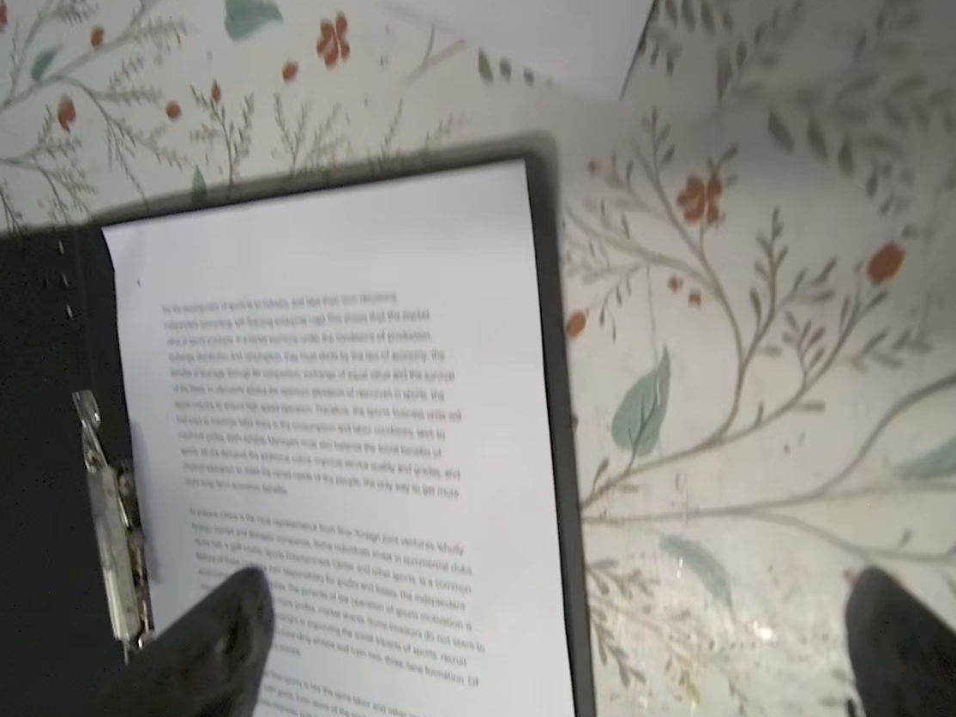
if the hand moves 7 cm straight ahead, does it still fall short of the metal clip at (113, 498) yep
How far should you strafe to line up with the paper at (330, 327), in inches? Probably 3.2 in left.
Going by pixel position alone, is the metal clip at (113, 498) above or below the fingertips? In the image, the metal clip at (113, 498) is above the fingertips.
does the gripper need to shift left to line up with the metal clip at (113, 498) yep
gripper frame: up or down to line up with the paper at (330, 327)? To aim directly at the paper at (330, 327), the end effector must shift, in its own frame, down.
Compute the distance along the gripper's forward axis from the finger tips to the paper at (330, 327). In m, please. Close to 0.119 m.
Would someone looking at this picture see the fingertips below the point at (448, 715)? Nope.
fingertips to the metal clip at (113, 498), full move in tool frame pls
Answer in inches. You'd move 7.4 in left, 4.0 in down and 4.7 in forward.
